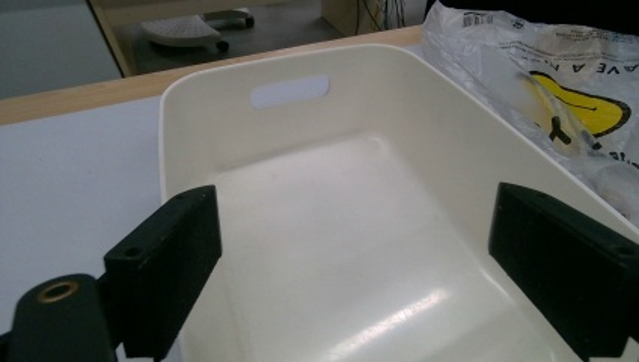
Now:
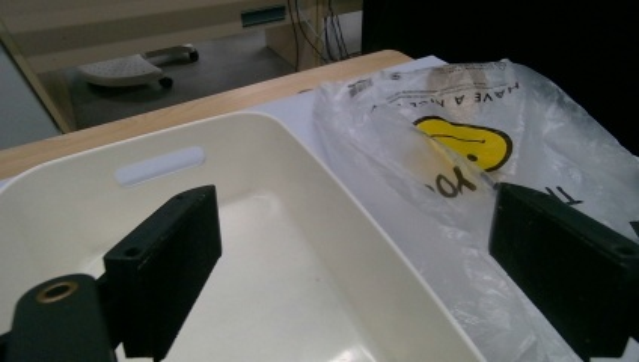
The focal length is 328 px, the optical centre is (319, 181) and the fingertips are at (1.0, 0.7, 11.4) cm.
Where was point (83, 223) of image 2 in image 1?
[216, 141]
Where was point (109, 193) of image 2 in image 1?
[242, 113]
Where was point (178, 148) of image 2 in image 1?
[308, 75]
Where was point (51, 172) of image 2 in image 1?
[203, 83]
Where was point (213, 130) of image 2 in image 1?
[343, 60]
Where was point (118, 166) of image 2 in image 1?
[255, 85]
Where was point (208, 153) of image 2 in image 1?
[333, 84]
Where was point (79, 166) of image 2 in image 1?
[224, 80]
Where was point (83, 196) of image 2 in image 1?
[221, 113]
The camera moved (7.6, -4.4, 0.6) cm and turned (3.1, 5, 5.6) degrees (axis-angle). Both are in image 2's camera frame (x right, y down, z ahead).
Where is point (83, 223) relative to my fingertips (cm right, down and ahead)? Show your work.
Same point in image 1: (216, 141)
Lens distortion: small
Corrected for the turn = (216, 141) rotated by (-3.1, -5, -5.6) degrees = (181, 170)
Shift in x = 181 - 83 = 98 px
Pixels from centre = 181 - 319 = -138 px
Depth = (focal length · move right - pixels from centre · move ahead) / shift = (328 · 7.6 - (-138) · 0.6) / 98 = (2492.8 - (-82.8)) / 98 = 2575.6 / 98 = 26.3 cm
Right of the camera ≈ -19.2 cm
Down from the camera ≈ 3.4 cm
Offset = (right, down, depth) - fingertips = (-19.2, 3.4, 26.3) - (1.0, 0.7, 11.4) = (-20.2, 2.7, 14.9) cm
If I closed now, would that point be between the fingertips? no
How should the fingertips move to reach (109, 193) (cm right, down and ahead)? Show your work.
Same point in image 1: (242, 113)
Lens distortion: small
Corrected for the turn = (242, 113) rotated by (-3.1, -5, -5.6) degrees = (206, 139)
Shift in x = 206 - 109 = 97 px
Pixels from centre = 206 - 319 = -113 px
Depth = (focal length · move right - pixels from centre · move ahead) / shift = (328 · 7.6 - (-113) · 0.6) / 97 = (2492.8 - (-67.8)) / 97 = 2560.6 / 97 = 26.4 cm
Right of the camera ≈ -17.1 cm
Down from the camera ≈ 1.0 cm
Offset = (right, down, depth) - fingertips = (-17.1, 1.0, 26.4) - (1.0, 0.7, 11.4) = (-18.1, 0.3, 15.0) cm
If I closed now, would that point be between the fingertips? no
